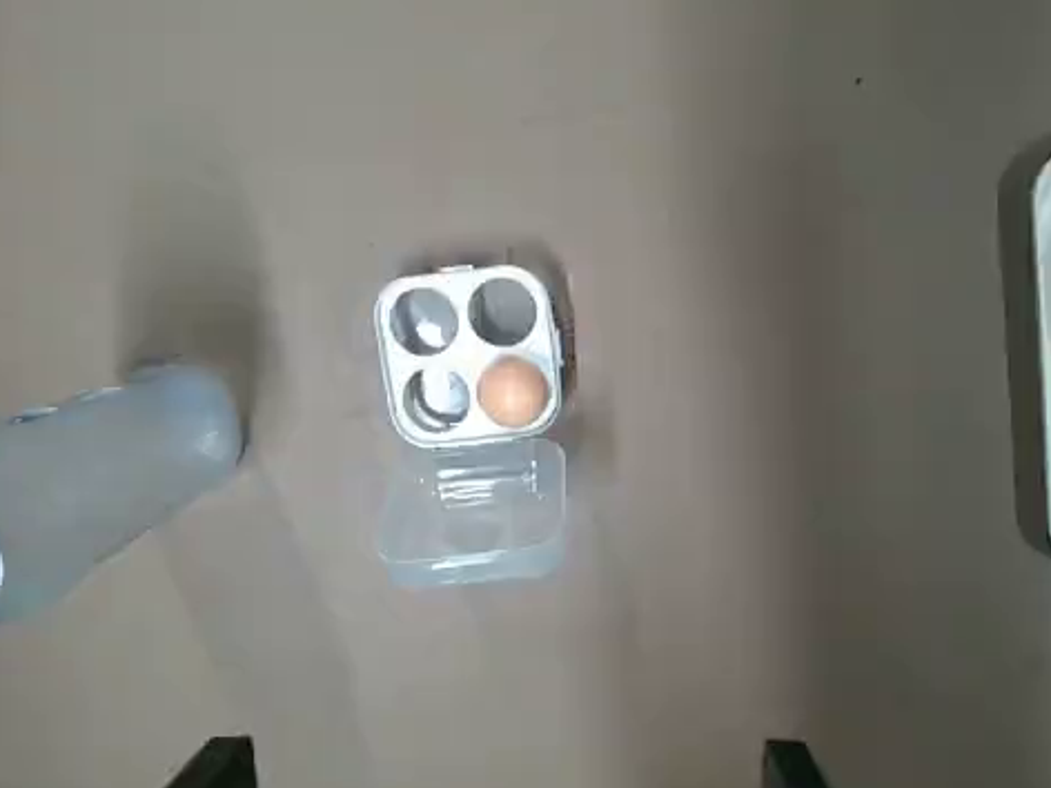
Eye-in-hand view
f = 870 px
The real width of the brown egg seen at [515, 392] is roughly 4.0 cm.
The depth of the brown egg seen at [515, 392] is 49.1 cm.
